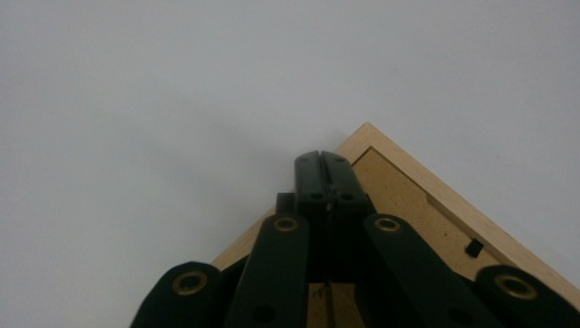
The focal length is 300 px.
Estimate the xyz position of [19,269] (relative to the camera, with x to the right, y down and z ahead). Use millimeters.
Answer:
(-108, 43, 118)

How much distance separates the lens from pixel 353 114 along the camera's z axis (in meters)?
0.170

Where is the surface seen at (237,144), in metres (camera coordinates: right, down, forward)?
(-0.027, -0.010, 0.154)

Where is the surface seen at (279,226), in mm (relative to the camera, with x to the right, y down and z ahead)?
(-2, 15, 73)

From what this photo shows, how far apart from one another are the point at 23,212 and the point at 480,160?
22.6 centimetres

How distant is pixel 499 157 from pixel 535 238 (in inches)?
1.79

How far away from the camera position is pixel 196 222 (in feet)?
0.440

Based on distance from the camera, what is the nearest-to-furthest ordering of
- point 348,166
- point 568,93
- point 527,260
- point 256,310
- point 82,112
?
point 256,310 → point 348,166 → point 527,260 → point 82,112 → point 568,93

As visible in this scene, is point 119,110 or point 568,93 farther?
point 568,93

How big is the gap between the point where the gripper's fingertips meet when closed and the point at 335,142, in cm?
5.4

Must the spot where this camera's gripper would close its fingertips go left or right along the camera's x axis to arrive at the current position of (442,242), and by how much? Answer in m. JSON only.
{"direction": "right", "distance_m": 0.056}

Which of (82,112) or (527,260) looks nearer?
(527,260)

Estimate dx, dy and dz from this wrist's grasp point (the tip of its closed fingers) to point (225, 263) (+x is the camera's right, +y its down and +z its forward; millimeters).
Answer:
(-33, 31, -1)

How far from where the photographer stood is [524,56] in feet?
0.685

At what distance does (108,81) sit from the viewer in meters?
0.163

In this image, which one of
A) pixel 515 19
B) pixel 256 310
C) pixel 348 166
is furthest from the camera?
pixel 515 19

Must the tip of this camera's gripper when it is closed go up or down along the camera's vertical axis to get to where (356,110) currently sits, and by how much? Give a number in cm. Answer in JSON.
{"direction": "up", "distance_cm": 3.8}

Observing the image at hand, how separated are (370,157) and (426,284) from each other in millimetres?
100

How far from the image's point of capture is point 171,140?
0.496 ft

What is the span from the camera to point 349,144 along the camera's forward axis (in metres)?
0.154

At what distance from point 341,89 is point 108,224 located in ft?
0.458

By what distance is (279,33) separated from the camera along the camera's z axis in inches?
7.59

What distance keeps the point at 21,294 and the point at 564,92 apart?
1.031 ft

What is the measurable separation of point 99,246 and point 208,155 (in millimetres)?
61

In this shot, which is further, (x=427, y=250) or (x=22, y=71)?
(x=22, y=71)

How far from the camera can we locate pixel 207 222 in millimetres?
135

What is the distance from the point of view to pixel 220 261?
115 millimetres
